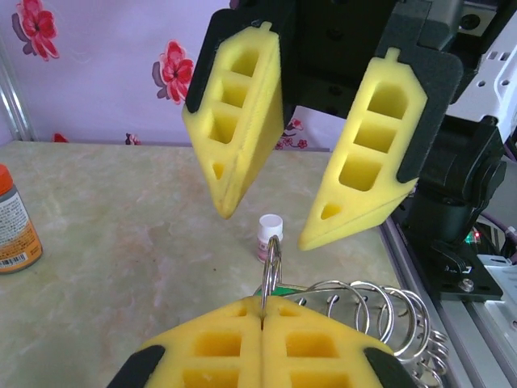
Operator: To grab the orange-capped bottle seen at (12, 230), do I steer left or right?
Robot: Left
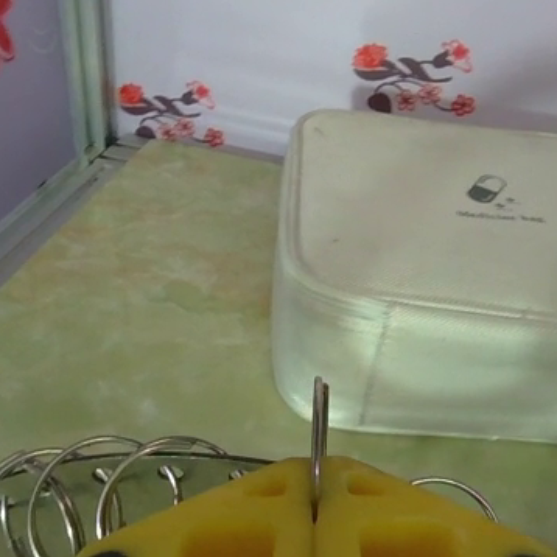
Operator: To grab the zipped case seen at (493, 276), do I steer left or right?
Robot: Right
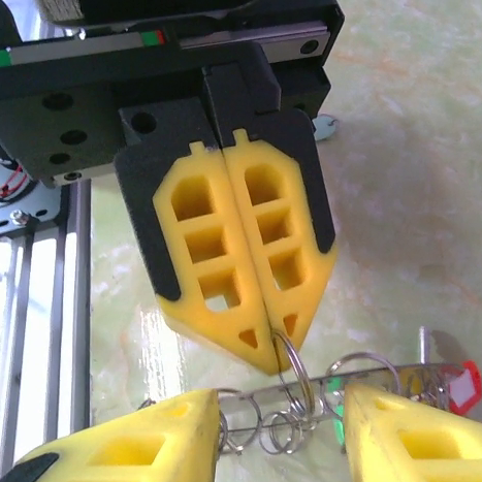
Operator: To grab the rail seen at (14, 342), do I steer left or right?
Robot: Left
